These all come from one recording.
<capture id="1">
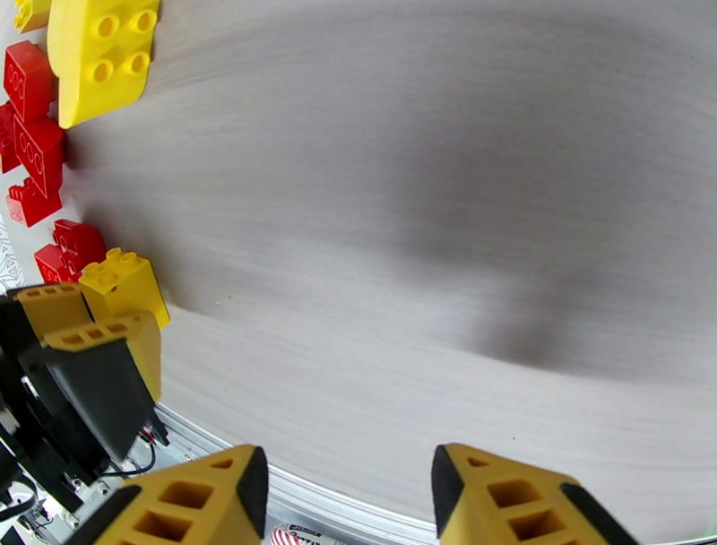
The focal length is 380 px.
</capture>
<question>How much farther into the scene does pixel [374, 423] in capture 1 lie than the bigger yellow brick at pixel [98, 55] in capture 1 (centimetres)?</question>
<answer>7.0</answer>
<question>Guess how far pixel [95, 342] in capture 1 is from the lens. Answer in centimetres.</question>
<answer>11.7</answer>
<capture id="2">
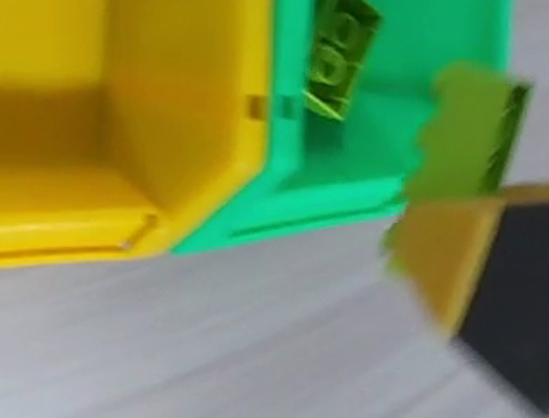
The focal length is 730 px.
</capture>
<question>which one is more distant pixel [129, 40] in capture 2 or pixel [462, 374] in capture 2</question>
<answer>pixel [462, 374] in capture 2</answer>
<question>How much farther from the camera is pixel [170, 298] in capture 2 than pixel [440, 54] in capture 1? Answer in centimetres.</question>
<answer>21.8</answer>
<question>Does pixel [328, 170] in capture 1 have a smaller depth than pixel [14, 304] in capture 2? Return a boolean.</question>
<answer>true</answer>
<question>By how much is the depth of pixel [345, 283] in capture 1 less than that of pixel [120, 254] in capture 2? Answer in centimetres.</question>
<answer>10.4</answer>
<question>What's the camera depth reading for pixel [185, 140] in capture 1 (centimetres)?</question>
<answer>11.5</answer>
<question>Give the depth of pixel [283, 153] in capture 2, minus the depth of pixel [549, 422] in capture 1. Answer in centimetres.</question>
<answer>8.8</answer>
